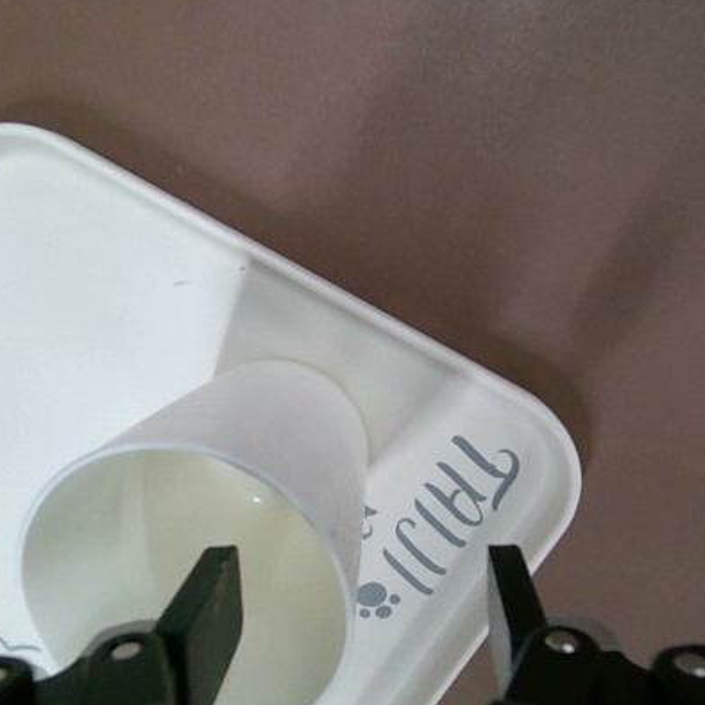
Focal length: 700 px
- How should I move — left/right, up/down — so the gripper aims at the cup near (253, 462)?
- To center the cup on the tool axis, the gripper moves 2.1 cm left and 3.3 cm up.
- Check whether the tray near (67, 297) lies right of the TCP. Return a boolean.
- False
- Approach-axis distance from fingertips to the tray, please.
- The approach depth from the fingertips to the tray is about 6.5 cm.
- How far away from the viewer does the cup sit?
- The range from the camera to the cup is 14.4 cm.
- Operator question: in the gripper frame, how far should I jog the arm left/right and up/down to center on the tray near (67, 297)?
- To center the tray near (67, 297) on the tool axis, the gripper moves 9.7 cm left and 6.1 cm up.
